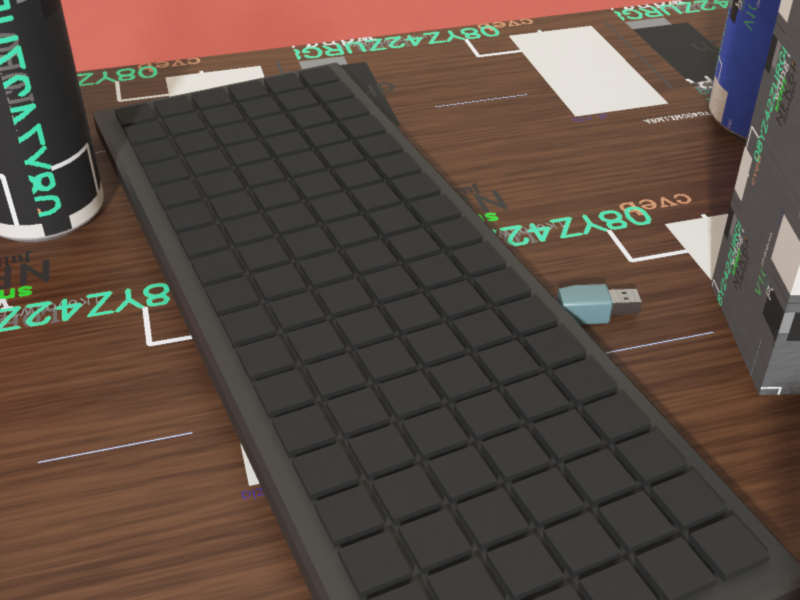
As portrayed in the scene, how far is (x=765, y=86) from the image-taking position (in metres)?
0.350

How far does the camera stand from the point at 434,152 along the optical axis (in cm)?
49.2

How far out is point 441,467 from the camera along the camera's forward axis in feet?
1.029

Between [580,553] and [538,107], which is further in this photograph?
[538,107]

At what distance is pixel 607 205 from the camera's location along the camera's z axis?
456 millimetres

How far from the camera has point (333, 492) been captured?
309 mm

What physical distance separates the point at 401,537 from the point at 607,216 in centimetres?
20.8

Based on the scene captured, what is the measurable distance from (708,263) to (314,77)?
0.219 m

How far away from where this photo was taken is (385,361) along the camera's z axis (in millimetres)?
351

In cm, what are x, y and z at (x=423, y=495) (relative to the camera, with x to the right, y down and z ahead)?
(0.7, 5.9, 30.5)

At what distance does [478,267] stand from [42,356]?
0.551 ft

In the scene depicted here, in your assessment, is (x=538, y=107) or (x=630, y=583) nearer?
(x=630, y=583)

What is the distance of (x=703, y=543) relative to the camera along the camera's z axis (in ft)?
0.956

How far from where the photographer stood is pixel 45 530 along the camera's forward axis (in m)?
0.316

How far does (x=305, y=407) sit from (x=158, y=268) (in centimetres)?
11.8

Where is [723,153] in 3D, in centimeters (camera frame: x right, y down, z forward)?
(15.7, -7.1, 49.1)
